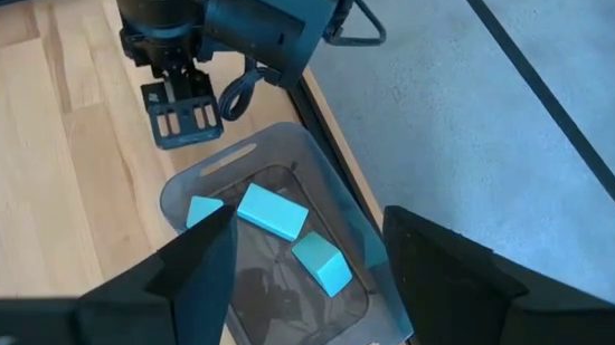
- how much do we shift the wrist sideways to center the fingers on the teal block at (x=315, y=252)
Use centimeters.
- 3.0 centimetres to the right
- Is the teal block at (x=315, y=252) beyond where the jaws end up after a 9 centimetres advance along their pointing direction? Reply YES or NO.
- YES
